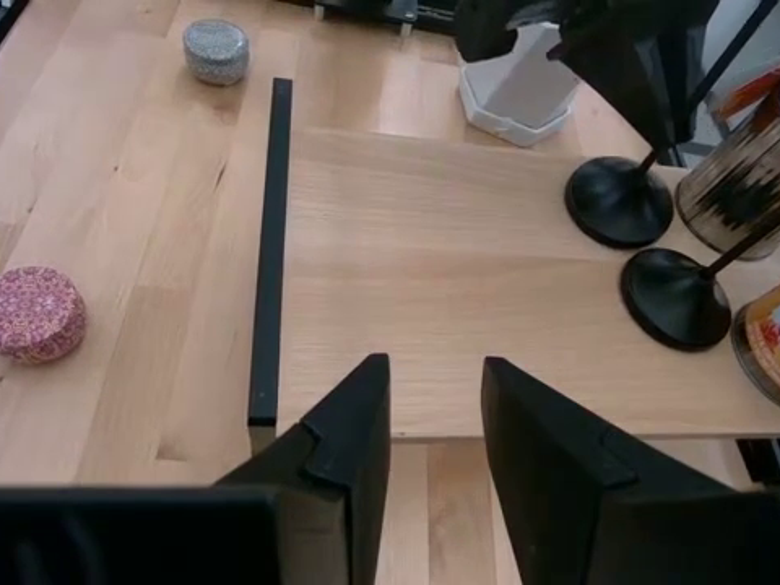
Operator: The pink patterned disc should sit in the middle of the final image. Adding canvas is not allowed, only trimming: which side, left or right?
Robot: Right
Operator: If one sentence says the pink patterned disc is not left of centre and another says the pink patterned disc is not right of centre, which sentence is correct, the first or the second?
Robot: The second
